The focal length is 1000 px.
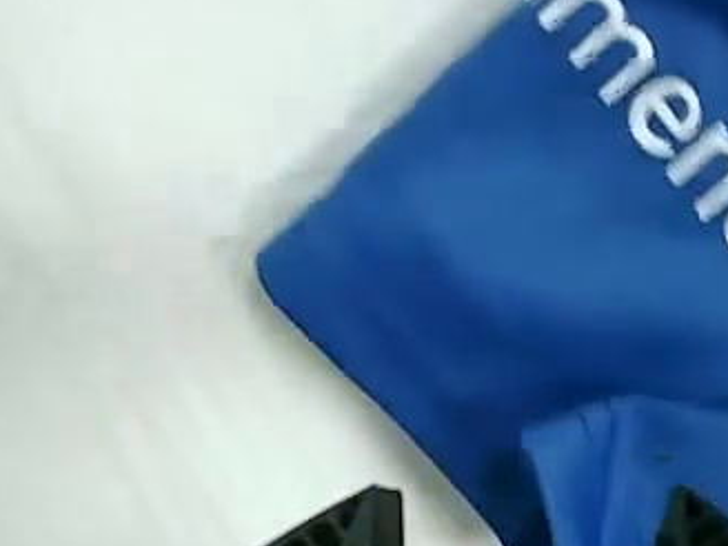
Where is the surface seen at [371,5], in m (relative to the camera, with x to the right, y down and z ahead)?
(0.002, -0.054, 0.212)

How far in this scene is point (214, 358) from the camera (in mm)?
233

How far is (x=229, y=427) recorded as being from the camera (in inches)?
9.27

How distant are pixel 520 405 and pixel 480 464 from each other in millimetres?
17

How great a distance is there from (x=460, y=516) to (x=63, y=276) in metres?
0.11

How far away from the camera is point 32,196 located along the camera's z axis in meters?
0.23

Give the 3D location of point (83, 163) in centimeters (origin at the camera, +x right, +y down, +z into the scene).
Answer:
(-6.0, -2.3, 22.7)

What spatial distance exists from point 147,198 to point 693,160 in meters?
0.12

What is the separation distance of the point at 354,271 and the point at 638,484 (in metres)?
0.08

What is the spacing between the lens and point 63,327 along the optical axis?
0.774 feet

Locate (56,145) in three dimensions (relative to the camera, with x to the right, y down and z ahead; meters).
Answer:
(-0.066, -0.027, 0.227)

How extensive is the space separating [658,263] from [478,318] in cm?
3.9

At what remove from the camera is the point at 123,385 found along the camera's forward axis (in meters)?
0.24

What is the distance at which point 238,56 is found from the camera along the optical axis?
0.716 feet

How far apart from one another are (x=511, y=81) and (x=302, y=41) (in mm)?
44

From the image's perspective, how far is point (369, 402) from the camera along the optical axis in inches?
9.06

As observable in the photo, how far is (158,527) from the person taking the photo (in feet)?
0.80

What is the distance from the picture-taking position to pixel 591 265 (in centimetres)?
20.8
